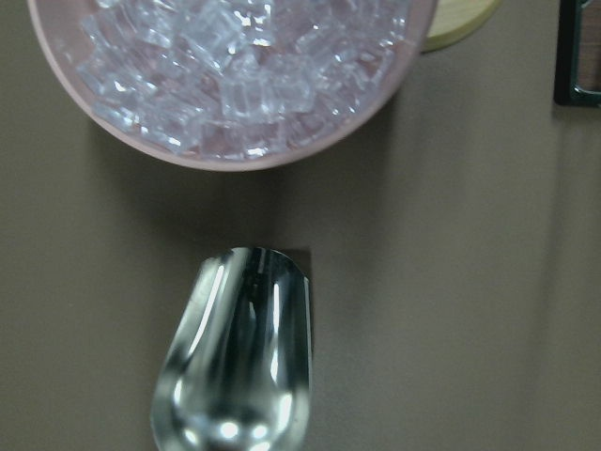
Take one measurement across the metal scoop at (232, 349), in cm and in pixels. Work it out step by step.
Real span ≈ 9.5 cm
Edges: (169, 349), (312, 349)
Span in the image = 312 - 169 = 143 px
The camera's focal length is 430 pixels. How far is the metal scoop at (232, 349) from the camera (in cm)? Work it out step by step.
Depth = focal length · real span / span in the image = 430 · 9.5 / 143 = 28.6 cm
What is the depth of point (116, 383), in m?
0.31
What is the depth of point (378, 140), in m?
0.30
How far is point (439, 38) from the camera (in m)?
0.30
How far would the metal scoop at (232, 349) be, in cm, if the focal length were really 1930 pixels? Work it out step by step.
Depth = focal length · real span / span in the image = 1930 · 9.5 / 143 = 128.2 cm
